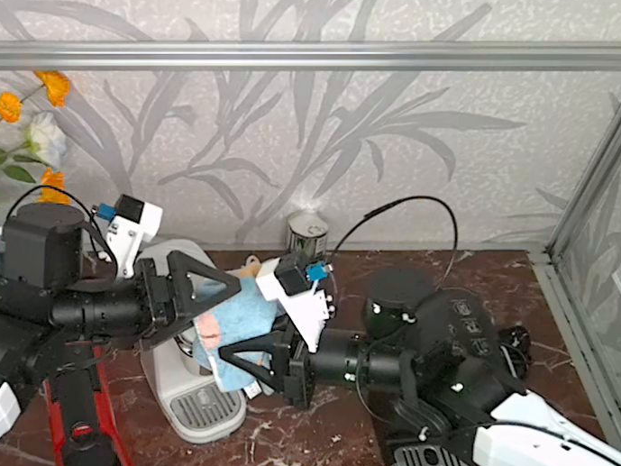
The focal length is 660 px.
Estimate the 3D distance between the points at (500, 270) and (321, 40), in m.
0.542
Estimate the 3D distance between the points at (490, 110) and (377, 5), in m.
0.275
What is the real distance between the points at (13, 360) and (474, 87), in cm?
85.6
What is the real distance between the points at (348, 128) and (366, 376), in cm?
58.7
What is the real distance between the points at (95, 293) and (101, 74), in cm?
53.4
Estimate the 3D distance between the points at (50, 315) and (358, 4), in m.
0.663
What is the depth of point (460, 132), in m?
1.097
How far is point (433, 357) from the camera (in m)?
0.591
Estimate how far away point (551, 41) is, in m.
0.970
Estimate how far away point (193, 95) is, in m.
1.038
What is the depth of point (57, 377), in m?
0.824
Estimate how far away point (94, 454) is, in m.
0.775
